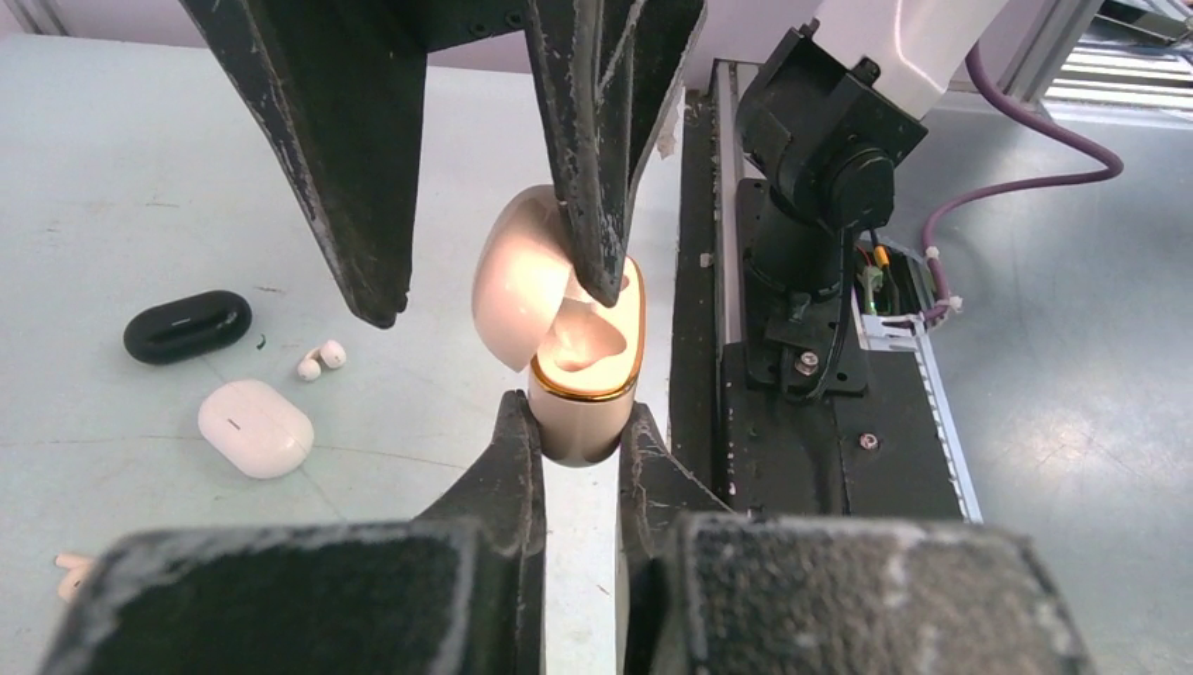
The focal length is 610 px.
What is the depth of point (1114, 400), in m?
0.355
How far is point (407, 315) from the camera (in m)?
0.387
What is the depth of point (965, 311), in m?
0.399
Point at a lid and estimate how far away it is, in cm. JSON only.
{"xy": [524, 267], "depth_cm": 10.6}
